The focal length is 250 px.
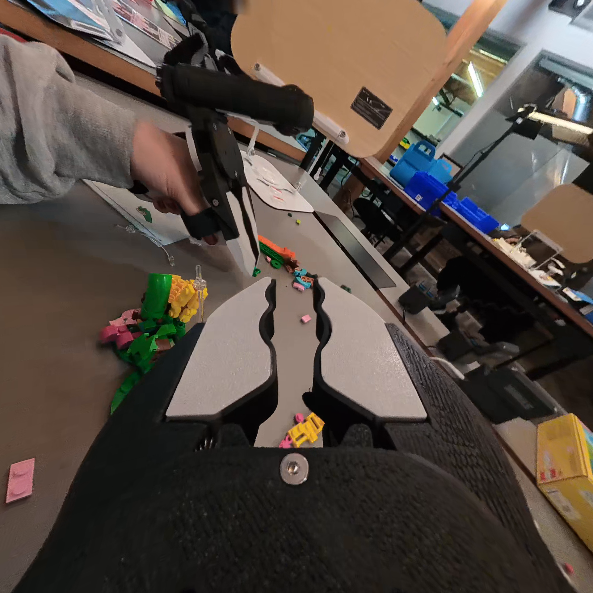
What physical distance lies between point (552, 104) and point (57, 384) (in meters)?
4.939

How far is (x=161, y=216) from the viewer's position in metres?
0.301

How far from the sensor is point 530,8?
8.777 ft

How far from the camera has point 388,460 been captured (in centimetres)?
5.1

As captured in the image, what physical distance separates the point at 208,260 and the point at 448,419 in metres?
0.283

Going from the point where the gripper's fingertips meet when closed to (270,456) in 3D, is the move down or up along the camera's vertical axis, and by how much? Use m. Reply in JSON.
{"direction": "down", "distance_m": 0.041}

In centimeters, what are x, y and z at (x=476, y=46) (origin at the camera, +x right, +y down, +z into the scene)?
(228.4, -318.4, 316.4)

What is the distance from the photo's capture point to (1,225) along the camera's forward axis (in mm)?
197

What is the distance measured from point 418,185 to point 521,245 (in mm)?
723

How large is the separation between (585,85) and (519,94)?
0.558 m

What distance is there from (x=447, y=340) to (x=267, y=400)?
0.494 m

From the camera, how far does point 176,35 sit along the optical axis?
981 millimetres

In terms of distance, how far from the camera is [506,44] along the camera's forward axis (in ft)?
9.432

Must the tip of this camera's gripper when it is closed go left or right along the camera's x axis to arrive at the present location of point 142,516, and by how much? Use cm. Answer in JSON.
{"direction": "left", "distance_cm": 2.6}

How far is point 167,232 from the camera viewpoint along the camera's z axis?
0.290m

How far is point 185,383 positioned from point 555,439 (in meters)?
0.609

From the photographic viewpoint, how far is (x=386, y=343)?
8.5 centimetres

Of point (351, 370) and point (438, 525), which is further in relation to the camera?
point (351, 370)

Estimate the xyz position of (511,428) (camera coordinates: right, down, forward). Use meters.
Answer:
(0.361, 0.222, 0.417)

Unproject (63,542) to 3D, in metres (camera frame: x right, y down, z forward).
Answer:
(-0.041, 0.043, 0.044)

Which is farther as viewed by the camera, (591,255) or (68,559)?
(591,255)

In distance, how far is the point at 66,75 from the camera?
0.588ft

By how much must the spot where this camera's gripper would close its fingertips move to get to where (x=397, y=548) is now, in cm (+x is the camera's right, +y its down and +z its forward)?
(1.7, 4.9, -10.4)

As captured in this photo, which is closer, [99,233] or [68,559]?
[68,559]

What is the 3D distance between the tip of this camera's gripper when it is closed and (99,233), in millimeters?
218

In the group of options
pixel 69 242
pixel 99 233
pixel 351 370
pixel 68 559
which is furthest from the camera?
pixel 99 233

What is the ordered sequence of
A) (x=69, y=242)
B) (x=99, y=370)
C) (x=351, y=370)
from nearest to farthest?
(x=351, y=370), (x=99, y=370), (x=69, y=242)
